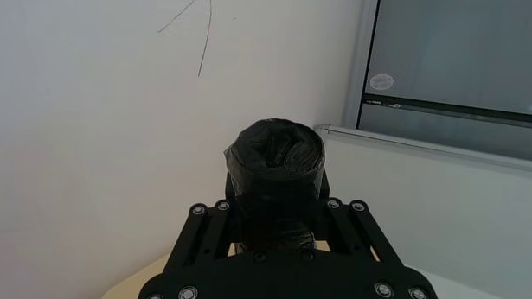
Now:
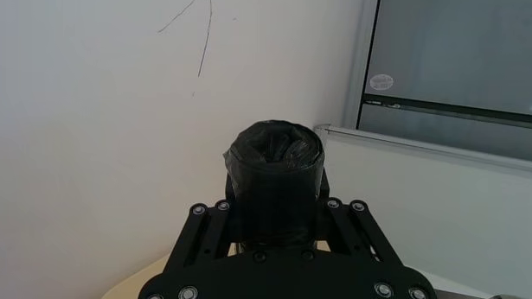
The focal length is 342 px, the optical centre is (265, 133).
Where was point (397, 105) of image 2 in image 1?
[397, 105]
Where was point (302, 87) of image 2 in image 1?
[302, 87]
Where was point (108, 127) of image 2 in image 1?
[108, 127]
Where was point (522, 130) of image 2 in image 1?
[522, 129]
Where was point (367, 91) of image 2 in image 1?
[367, 90]
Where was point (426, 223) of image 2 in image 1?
[426, 223]
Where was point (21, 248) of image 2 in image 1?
[20, 248]
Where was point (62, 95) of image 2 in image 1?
[62, 95]
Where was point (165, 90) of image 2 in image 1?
[165, 90]
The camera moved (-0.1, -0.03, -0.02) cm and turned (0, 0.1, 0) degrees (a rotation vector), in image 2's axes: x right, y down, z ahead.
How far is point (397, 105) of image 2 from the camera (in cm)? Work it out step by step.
Match in image 1: (397, 105)
Lens distortion: small
Without the rotation = (397, 105) rotated by (0, -0.1, 0) degrees = (396, 105)
Disparity in x = 396 - 397 = -1 px, too small to triangulate
Depth by eye ≈ 104.7 cm
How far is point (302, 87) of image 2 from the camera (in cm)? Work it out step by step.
Match in image 1: (302, 87)
Lens distortion: small
Without the rotation = (302, 87) rotated by (0, -0.1, 0) degrees = (301, 87)
Disparity in x = 301 - 302 = -1 px, too small to triangulate
Depth by eye ≈ 72.5 cm
